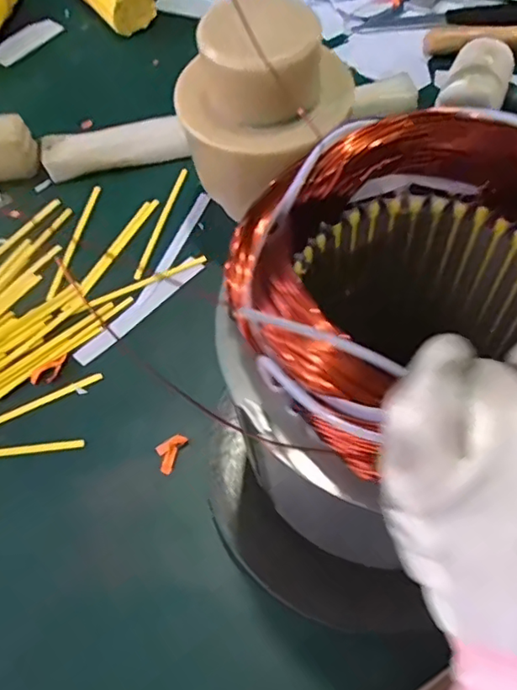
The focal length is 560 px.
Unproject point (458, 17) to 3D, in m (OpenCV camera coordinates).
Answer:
(0.181, -0.292, 0.519)

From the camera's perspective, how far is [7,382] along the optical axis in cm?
37.4

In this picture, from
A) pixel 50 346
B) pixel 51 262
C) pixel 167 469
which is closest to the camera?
pixel 167 469

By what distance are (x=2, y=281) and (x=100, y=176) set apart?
0.12 metres

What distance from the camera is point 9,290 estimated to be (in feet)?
1.35

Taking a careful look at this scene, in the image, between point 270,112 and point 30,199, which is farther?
point 30,199

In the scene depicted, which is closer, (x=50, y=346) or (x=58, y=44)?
(x=50, y=346)

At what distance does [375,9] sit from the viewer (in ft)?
1.76

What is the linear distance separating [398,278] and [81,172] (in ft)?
0.98

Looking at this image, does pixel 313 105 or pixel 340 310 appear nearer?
pixel 340 310

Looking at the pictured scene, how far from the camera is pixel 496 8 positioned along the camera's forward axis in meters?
0.51

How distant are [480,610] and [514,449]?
0.05 meters

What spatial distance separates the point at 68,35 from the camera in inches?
22.20

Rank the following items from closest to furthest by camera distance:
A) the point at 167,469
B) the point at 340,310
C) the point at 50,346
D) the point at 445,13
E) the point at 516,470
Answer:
the point at 516,470 < the point at 340,310 < the point at 167,469 < the point at 50,346 < the point at 445,13

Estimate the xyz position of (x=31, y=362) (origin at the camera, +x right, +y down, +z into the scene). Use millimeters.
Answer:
(-150, 13, 380)

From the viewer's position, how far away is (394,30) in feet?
1.70

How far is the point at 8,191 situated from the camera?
1.529 ft

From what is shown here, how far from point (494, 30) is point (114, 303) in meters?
0.39

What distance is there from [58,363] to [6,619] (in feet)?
0.52

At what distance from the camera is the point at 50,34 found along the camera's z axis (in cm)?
56.5

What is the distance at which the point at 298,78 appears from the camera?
33.5cm

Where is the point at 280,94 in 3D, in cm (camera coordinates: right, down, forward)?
(1.3, -14.3, 33.5)

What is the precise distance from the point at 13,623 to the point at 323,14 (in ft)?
1.81
